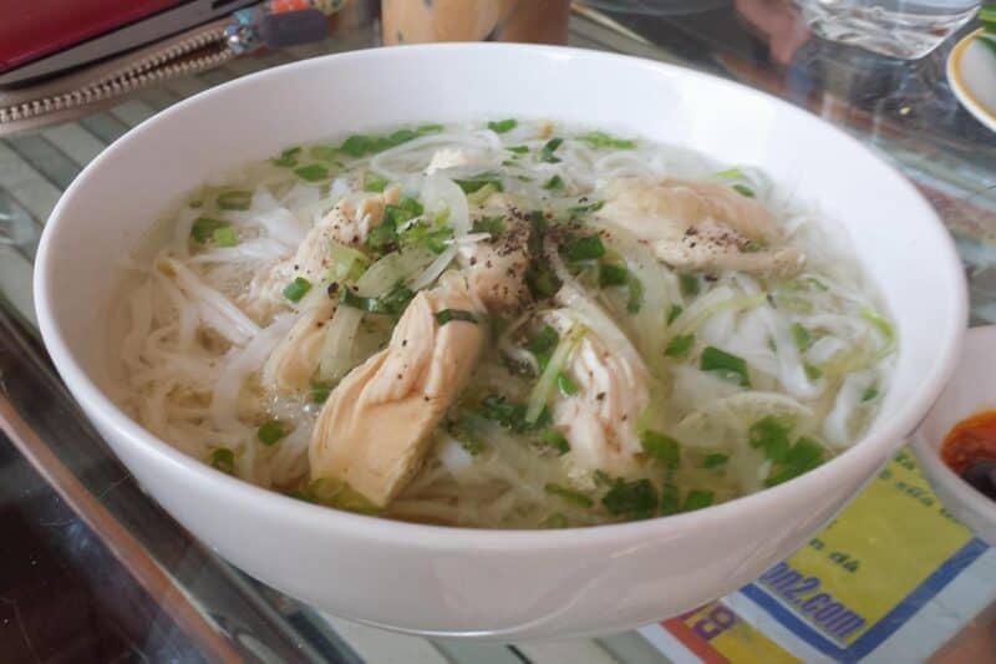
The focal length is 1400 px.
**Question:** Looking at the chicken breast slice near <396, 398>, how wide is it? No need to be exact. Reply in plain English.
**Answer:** A grasp on the chicken breast slice near <396, 398> requires a jaw opening of about 2 centimetres.

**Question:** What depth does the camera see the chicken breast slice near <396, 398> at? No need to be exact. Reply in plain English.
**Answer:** Seen from the camera, the chicken breast slice near <396, 398> lies at a depth of 29 centimetres.

